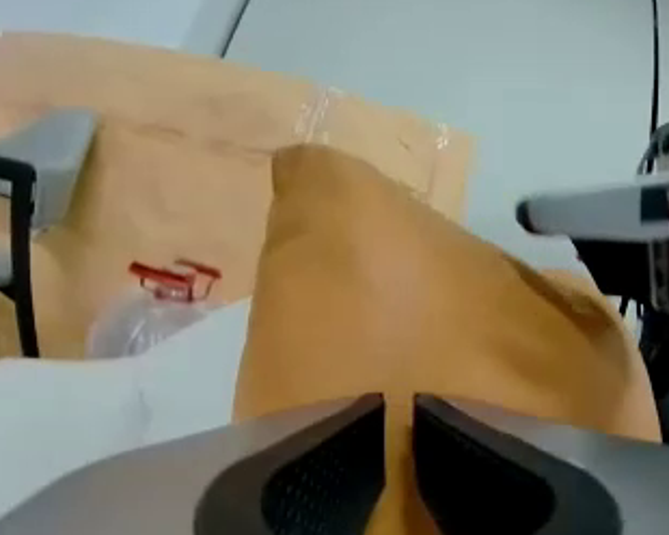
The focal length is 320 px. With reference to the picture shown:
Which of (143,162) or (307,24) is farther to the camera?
(307,24)

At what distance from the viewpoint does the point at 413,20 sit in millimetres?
916

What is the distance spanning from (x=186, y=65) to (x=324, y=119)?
1.284 feet

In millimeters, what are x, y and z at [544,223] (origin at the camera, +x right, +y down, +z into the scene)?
(113, -23, 151)

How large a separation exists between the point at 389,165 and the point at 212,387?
0.64m

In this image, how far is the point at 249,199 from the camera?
0.76 metres

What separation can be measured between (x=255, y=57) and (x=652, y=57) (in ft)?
5.67

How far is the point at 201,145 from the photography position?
74.8 centimetres

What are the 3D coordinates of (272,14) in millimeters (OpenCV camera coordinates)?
(-243, -852, 934)

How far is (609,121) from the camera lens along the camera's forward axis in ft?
3.02

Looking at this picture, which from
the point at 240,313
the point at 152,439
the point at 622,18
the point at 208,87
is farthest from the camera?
the point at 622,18

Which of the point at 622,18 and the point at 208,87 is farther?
the point at 622,18

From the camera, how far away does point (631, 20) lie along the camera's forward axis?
849 millimetres

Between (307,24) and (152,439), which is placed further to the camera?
(307,24)

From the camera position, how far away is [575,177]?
953 mm

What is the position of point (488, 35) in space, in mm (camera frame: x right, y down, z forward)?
(527, -837, 908)

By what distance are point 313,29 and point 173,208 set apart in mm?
738

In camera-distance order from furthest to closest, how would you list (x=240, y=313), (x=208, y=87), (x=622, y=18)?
(x=622, y=18) → (x=208, y=87) → (x=240, y=313)

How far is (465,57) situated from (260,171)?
809 mm

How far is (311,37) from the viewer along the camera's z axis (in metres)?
0.94

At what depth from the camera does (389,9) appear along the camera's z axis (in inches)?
36.01

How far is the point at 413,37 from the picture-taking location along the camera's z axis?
3.031 feet

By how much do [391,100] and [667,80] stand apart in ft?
4.52
